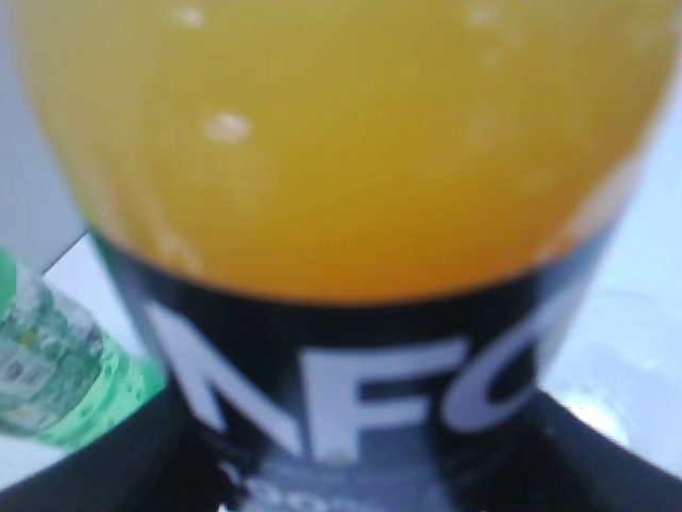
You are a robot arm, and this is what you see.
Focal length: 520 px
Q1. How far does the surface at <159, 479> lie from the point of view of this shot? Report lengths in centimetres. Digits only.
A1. 7.2

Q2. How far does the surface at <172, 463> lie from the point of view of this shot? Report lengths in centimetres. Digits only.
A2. 7.8

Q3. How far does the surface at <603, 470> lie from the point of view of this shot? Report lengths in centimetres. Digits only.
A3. 7.1

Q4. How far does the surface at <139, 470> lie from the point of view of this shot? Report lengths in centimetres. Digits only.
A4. 7.1

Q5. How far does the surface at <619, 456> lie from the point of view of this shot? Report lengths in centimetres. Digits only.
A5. 7.6

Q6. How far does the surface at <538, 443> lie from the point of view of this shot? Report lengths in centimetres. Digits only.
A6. 8.0

